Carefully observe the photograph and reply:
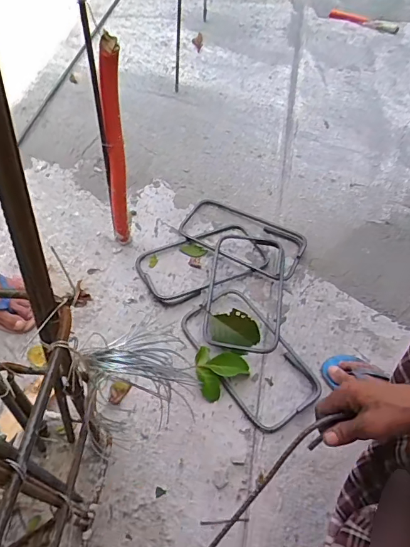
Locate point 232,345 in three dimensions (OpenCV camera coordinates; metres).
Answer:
(0.056, 0.146, 0.873)

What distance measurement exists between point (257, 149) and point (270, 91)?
31.9cm

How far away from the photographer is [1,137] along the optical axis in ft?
0.753

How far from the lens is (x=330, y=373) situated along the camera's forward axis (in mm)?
886

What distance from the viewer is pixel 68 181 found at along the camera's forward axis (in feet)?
3.777

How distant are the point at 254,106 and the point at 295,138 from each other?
7.26 inches

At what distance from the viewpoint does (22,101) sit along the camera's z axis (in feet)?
4.300

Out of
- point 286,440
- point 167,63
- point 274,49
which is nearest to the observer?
point 286,440

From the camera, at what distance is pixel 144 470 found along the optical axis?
29.81 inches

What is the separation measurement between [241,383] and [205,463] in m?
0.167

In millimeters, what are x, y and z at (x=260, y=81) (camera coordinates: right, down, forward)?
(196, -680, 1518)

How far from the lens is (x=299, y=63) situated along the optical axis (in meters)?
1.633

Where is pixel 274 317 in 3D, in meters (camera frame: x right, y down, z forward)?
(0.157, 0.099, 0.962)

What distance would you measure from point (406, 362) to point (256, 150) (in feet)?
2.872

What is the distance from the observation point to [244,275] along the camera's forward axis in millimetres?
1015

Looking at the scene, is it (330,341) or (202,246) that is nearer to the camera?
(330,341)

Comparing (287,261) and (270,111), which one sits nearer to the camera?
(287,261)

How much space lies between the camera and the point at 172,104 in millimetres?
1355

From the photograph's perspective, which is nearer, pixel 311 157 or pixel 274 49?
pixel 311 157

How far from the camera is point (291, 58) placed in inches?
64.90

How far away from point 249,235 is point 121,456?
0.589 metres

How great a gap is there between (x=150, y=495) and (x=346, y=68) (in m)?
1.656

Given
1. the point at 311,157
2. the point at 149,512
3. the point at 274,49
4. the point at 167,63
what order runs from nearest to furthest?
1. the point at 149,512
2. the point at 311,157
3. the point at 167,63
4. the point at 274,49
